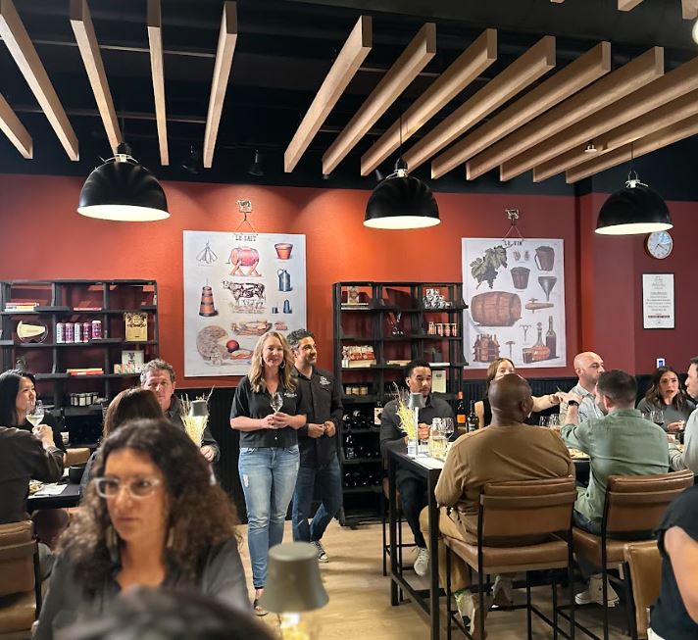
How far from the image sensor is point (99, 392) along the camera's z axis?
6.21 m

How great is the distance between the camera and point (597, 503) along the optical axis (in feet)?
11.7

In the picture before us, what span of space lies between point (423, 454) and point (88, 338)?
11.5ft

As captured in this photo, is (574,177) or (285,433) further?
(574,177)

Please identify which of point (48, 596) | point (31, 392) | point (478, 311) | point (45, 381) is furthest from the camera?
point (478, 311)

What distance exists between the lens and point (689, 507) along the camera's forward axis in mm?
1812

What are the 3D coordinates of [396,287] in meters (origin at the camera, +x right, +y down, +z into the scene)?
(0.51, -0.35, 6.99)

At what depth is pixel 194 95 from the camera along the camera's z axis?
6.30m

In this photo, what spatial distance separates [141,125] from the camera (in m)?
6.37

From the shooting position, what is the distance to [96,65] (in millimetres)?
4012

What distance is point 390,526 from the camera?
4449 mm

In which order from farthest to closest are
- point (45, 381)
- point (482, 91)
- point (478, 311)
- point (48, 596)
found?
point (478, 311) → point (45, 381) → point (482, 91) → point (48, 596)

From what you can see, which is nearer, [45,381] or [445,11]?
[445,11]

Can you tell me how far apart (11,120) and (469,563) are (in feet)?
14.6

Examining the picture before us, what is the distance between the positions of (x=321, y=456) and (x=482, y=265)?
133 inches

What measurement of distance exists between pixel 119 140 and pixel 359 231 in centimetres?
263

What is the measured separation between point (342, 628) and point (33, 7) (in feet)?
15.3

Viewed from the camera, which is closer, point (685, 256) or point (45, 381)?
point (45, 381)

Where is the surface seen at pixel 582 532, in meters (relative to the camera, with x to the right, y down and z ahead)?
(1.30, 1.19, 3.60)

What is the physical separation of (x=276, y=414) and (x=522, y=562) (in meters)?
1.73

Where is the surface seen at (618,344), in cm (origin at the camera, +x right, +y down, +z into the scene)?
(310, 28, 745)

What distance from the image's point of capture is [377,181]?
22.7ft

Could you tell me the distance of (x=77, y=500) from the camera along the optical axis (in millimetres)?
3512
